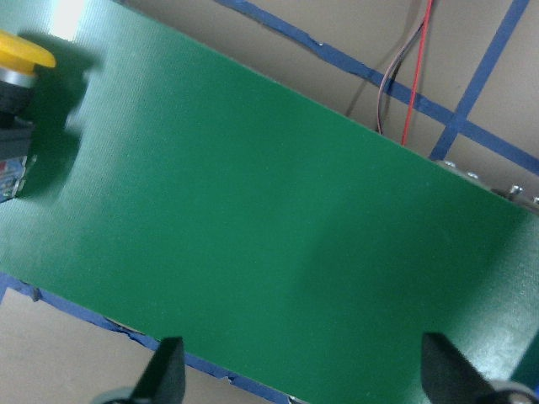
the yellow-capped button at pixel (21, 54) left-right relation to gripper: left
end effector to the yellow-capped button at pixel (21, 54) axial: 1.5 cm
